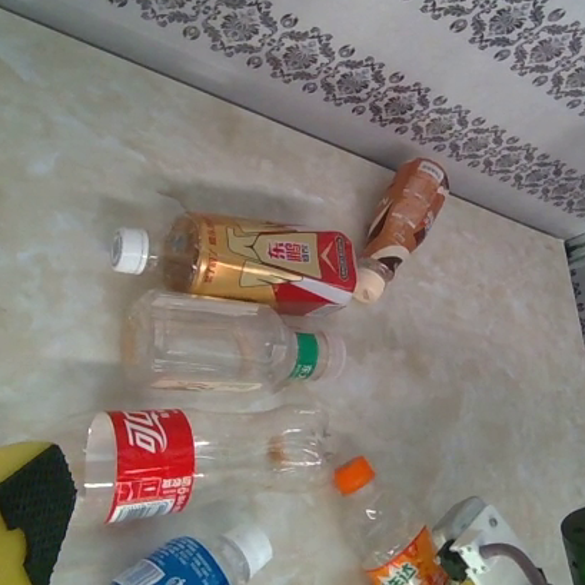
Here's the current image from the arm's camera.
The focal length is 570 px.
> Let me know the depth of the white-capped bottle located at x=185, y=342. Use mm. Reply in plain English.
The estimated depth of the white-capped bottle located at x=185, y=342 from the camera is 367 mm.
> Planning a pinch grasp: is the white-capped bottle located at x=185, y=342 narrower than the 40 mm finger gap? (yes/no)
No.
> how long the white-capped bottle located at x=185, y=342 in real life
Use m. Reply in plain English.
Judging from the image, the white-capped bottle located at x=185, y=342 is about 0.16 m long.
